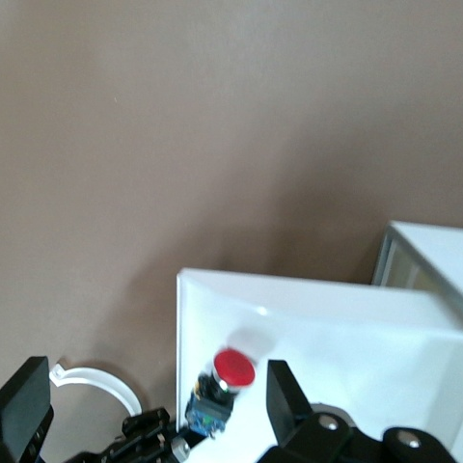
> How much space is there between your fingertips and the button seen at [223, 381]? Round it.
16 cm
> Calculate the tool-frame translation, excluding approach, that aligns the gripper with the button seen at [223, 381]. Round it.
right: 4 cm; down: 8 cm
